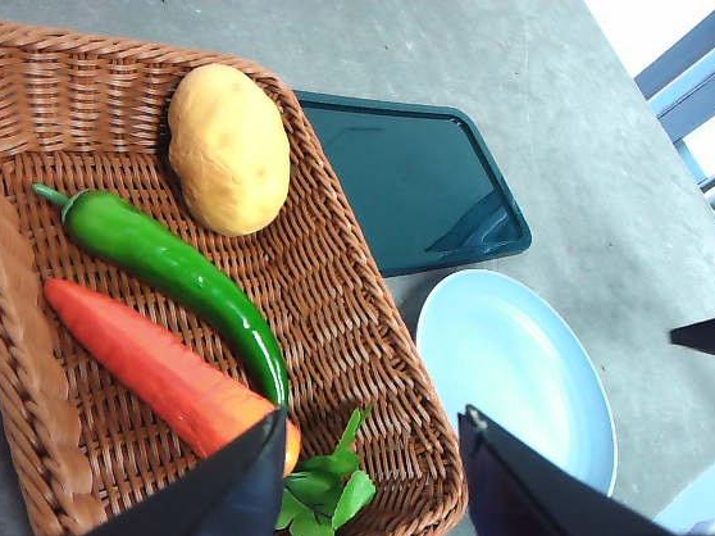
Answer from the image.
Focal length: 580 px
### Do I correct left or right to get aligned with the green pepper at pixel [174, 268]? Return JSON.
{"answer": "left"}

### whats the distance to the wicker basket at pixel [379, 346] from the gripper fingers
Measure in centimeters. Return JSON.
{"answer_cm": 19}

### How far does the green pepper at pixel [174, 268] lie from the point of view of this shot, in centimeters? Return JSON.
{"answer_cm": 29}

